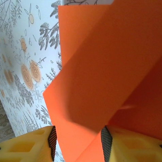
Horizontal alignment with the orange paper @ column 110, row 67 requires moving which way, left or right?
Pretty sure it's right.
